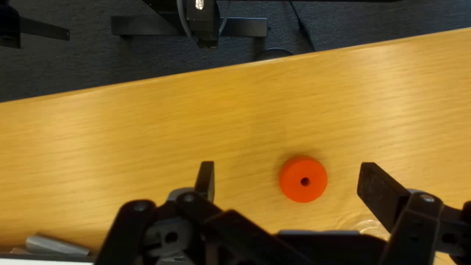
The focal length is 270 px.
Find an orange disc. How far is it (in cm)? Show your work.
Location: (303, 175)
Edges: (279, 179), (327, 179)
Size in pixels = 327 - 279 = 48 px
Actual size: about 3.6 cm
Distance = focal length * actual size / size in pixels = 270 * 3.6 / 48 = 20.2 cm
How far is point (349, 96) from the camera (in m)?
0.205
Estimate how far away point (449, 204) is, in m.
0.229
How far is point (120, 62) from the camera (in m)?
1.206
